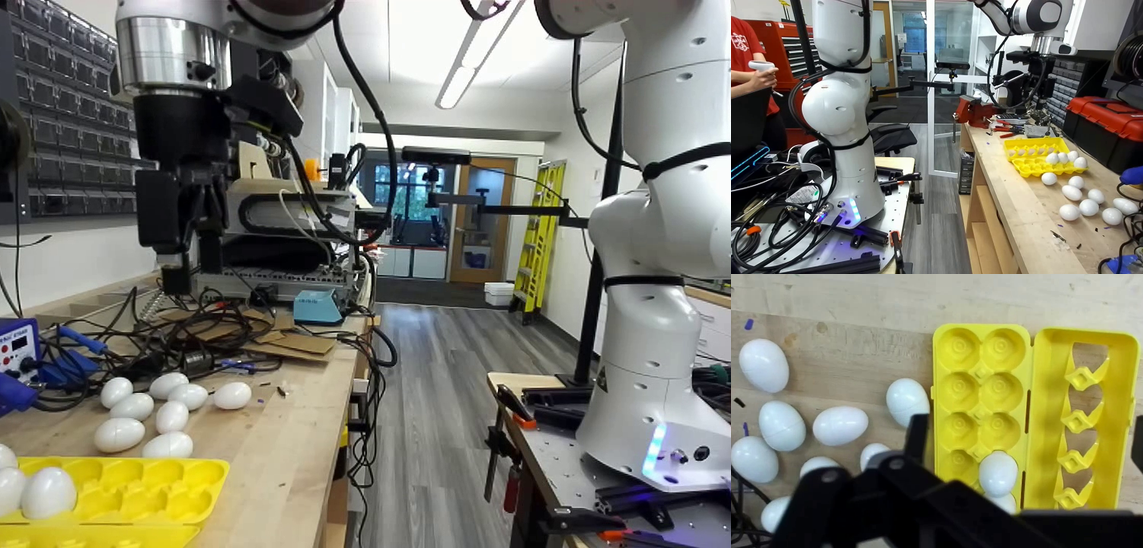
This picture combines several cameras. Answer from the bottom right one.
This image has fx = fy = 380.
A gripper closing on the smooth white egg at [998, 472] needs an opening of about 1.7 inches.
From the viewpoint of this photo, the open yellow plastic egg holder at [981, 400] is 16.5 inches away.
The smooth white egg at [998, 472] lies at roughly 16.4 inches from the camera.
